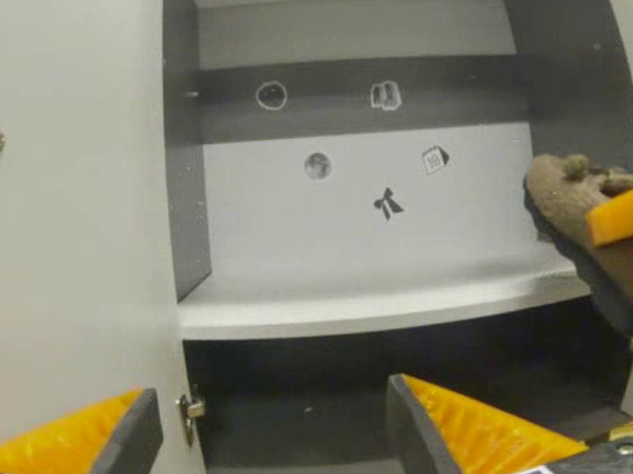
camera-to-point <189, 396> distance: 16.6 inches
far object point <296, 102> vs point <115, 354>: Point <296, 102>
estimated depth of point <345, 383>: 24.0 inches
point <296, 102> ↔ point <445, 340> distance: 18.2 inches
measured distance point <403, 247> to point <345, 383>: 9.3 inches
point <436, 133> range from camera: 25.5 inches
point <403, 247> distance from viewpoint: 26.2 inches
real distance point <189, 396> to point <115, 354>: 7.2 inches
